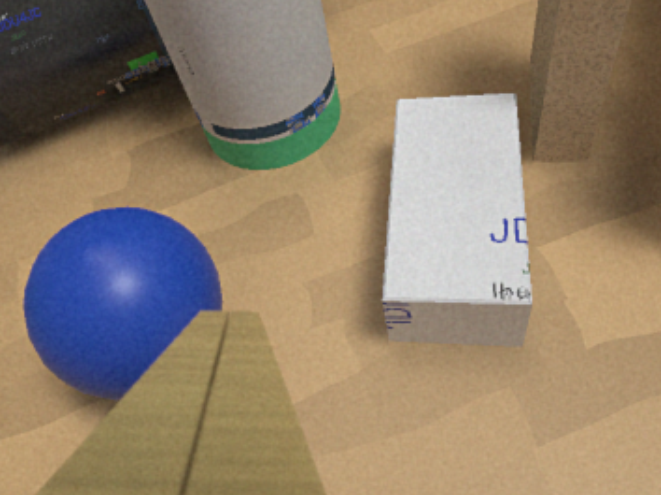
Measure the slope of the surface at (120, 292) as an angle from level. 35 deg.
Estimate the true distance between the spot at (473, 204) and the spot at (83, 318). 11.3 cm.
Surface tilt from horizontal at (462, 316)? 90 deg.
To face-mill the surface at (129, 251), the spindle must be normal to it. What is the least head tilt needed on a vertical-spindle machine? 25 deg.
